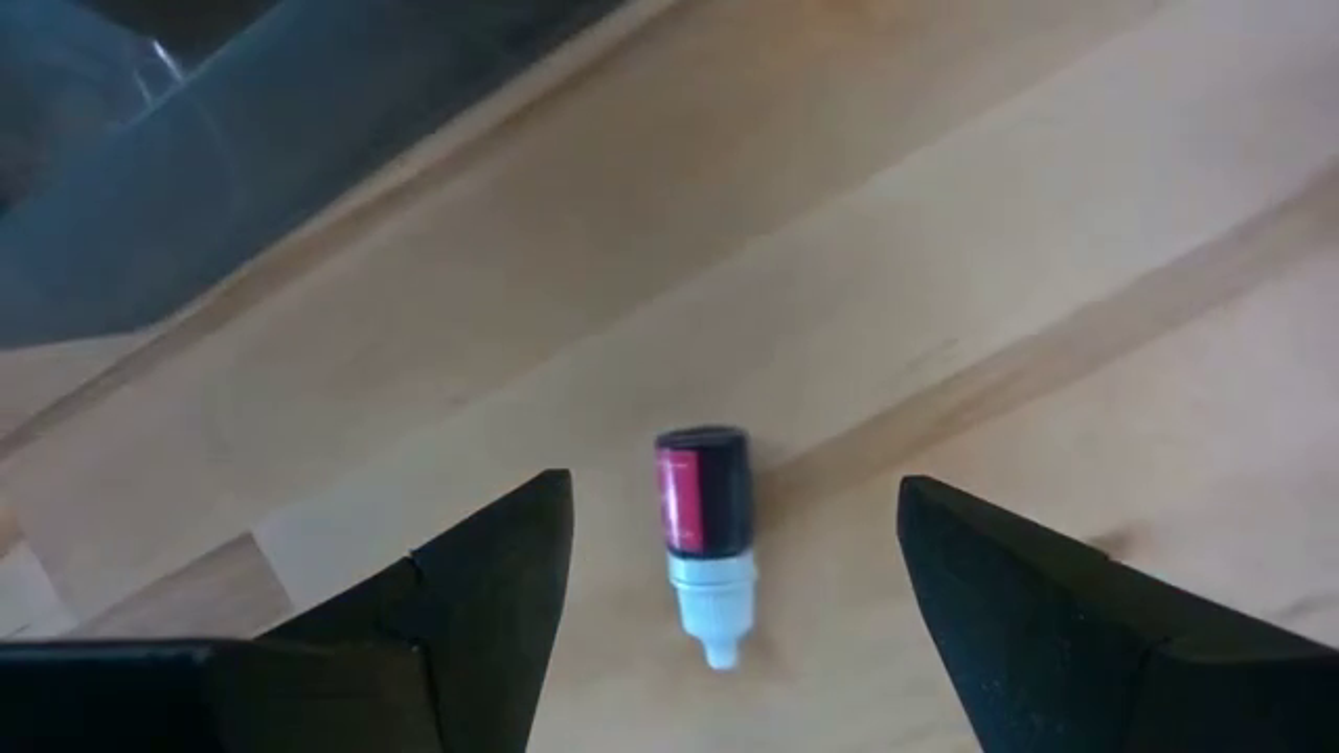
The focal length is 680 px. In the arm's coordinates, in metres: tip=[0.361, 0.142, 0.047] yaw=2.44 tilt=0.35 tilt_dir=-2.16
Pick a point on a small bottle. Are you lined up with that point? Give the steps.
Small bottle: pixel (704, 473)
Where the gripper would land: (733, 481)
Gap right in the picture ≈ -0.006 m
Gap up in the picture ≈ 0.002 m
Picture right, in the arm's axes = (cos(yaw), sin(yaw)) = (cos(2.44), sin(2.44)) = (-0.764, 0.645)
Picture up, in the arm's axes = (-sin(yaw), cos(yaw)) = (-0.645, -0.764)
Move = gap right · picture right + gap up · picture up = -0.006 · (-0.764, 0.645) + 0.002 · (-0.645, -0.764) = (0.003, -0.005) m
New position = tip + move = (0.361, 0.142) + (0.003, -0.005) = (0.364, 0.137) m
Distance to move = √(0.003² + (-0.005)²) = 0.006 m
Lined up (within 0.02 m)? 0.006 < 0.02, so yes
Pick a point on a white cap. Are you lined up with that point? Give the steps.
White cap: pixel (714, 582)
Where the gripper would land: (733, 481)
Gap right in the picture ≈ -0.003 m
Gap up in the picture ≈ -0.020 m
Picture right, in the arm's axes = (cos(yaw), sin(yaw)) = (cos(2.44), sin(2.44)) = (-0.764, 0.645)
Picture up, in the arm's axes = (-sin(yaw), cos(yaw)) = (-0.645, -0.764)
Move = gap right · picture right + gap up · picture up = -0.003 · (-0.764, 0.645) + (-0.020) · (-0.645, -0.764) = (0.015, 0.013) m
New position = tip + move = (0.361, 0.142) + (0.015, 0.013) = (0.376, 0.155) m
Distance to move = √(0.015² + 0.013²) = 0.01985 m
Lined up (within 0.02 m)? 0.01985 < 0.02, so yes
